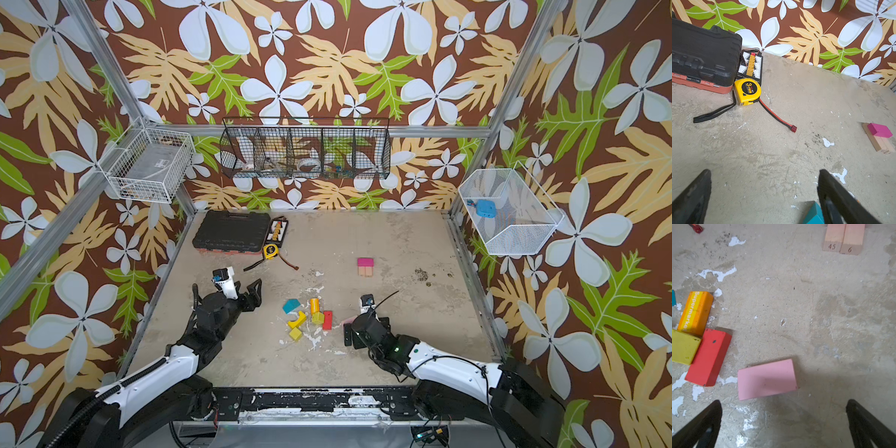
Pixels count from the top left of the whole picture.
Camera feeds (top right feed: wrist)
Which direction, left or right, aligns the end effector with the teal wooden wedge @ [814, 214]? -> right
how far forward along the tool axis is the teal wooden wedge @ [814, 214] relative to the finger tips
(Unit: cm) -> about 4.1 cm
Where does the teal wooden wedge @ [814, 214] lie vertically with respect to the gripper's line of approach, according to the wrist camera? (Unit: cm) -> 13.0 cm down
